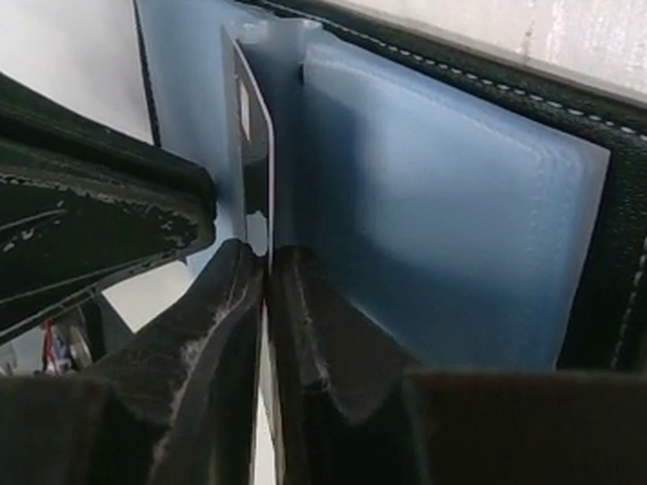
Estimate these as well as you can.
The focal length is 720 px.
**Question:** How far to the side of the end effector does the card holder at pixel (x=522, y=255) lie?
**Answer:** 1.6 in right.

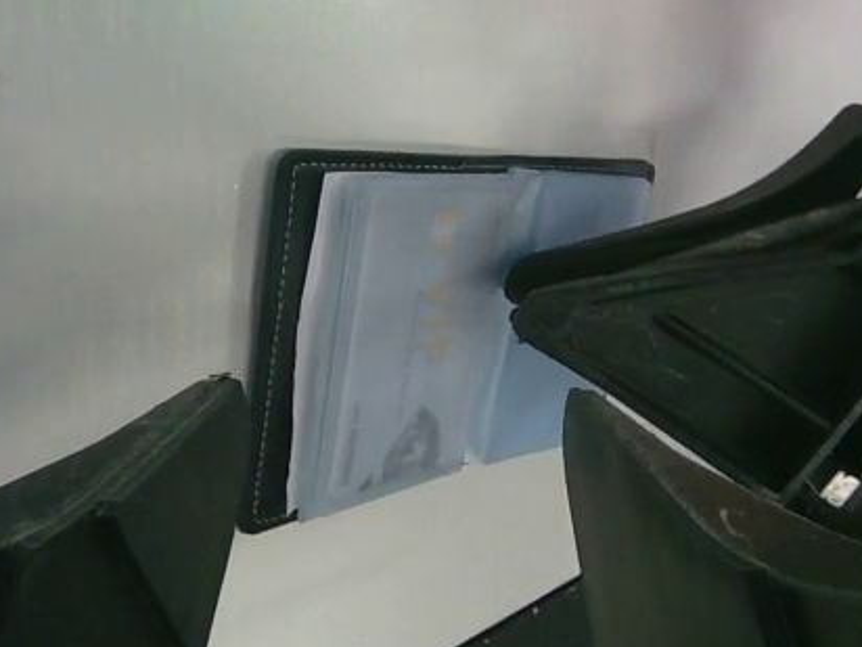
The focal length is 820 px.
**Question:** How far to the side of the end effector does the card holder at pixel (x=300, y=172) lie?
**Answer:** 0.9 in left.

